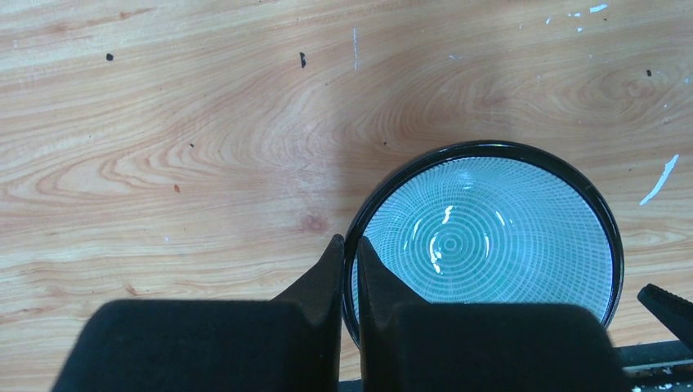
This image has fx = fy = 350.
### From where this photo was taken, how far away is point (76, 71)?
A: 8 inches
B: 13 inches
A

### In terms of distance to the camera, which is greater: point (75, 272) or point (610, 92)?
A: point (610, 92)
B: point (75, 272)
B

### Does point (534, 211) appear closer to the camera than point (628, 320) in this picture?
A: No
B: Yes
B

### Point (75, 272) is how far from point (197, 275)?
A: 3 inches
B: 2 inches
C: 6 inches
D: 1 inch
A

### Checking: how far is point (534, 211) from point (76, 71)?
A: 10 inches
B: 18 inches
A

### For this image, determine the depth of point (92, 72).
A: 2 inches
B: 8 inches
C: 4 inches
B

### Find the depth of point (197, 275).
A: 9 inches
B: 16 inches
A

